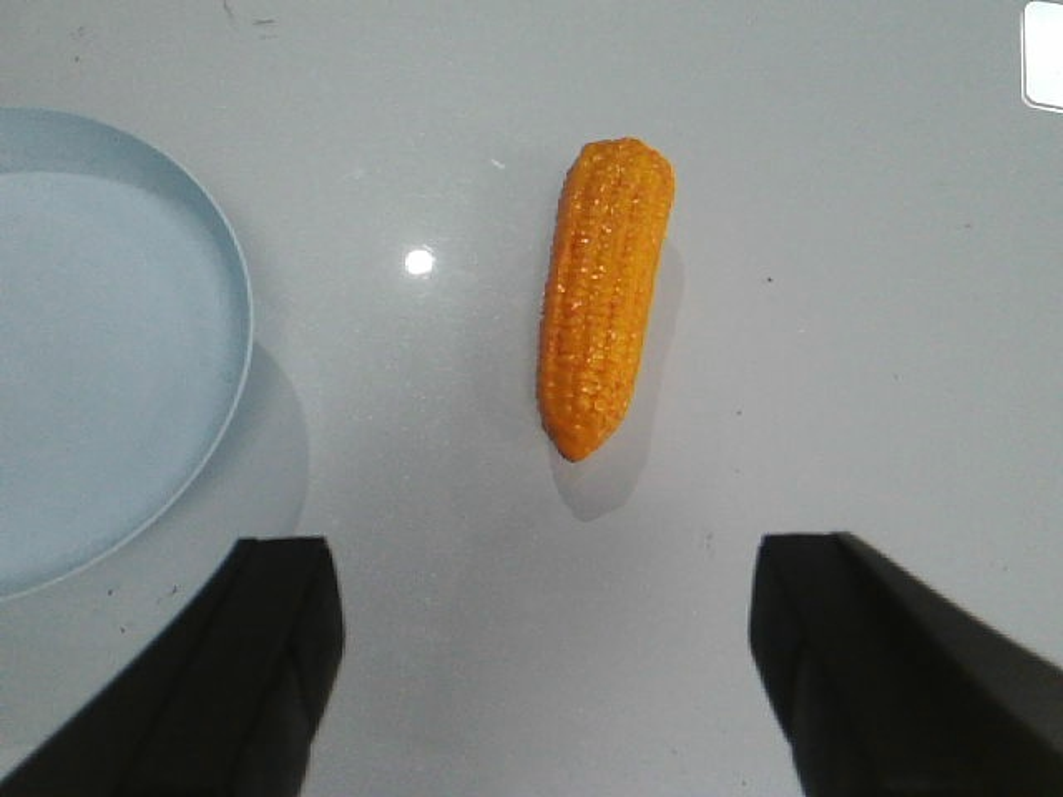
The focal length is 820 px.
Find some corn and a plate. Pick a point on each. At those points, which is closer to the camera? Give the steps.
Corn: pixel (618, 191), depth ≈ 32.6 cm
Plate: pixel (123, 273), depth ≈ 36.1 cm
Compare the depths: 32.6 < 36.1
Closer to the camera: corn
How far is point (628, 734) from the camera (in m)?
0.29
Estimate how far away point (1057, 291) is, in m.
0.36
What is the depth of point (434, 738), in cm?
28.7
